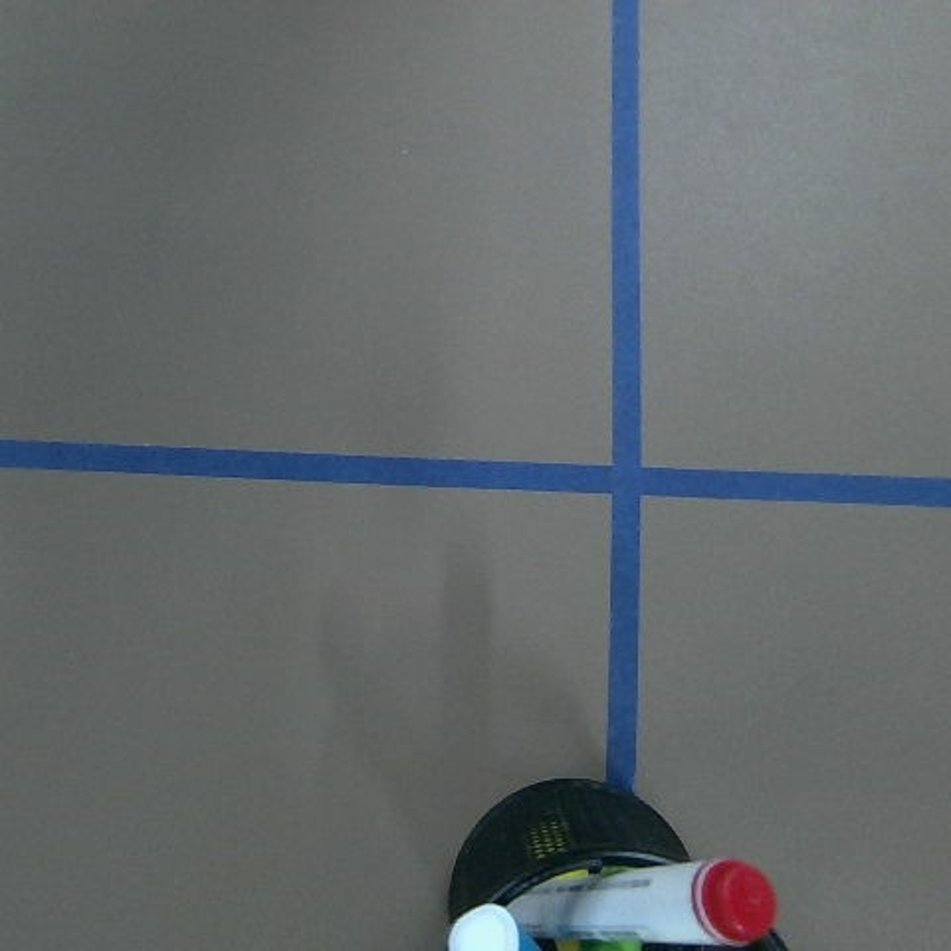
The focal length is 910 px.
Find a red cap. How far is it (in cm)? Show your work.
Location: (734, 892)
Endpoints: (696, 902), (775, 902)
Size in the image = 775 − 696 = 79 px
Real size ≈ 1.5 cm
Distance from the camera = focal length × real size ÷ size in the image = 910 × 1.5 ÷ 79 = 17.3 cm
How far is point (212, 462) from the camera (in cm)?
32.8
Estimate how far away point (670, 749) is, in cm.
30.9
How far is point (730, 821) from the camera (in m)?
0.30
